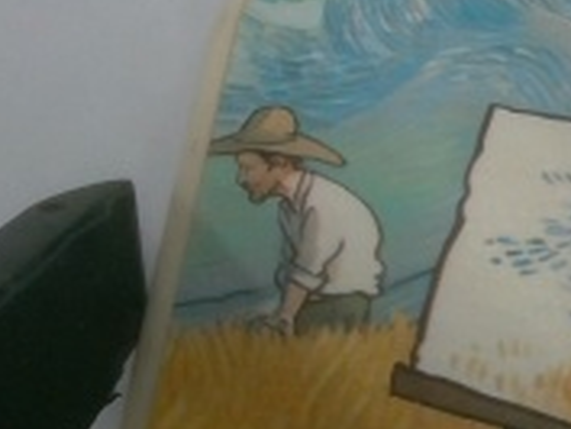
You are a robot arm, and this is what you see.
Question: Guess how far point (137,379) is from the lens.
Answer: I'd estimate 8.9 centimetres.

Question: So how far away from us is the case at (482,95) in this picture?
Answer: The case at (482,95) sits about 9.8 centimetres away.

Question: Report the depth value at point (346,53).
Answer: It's about 10.5 centimetres away.

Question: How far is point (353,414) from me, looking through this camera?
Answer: 9.0 centimetres.

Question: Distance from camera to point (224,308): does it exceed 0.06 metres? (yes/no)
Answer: yes

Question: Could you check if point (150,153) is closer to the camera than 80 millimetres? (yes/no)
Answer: no

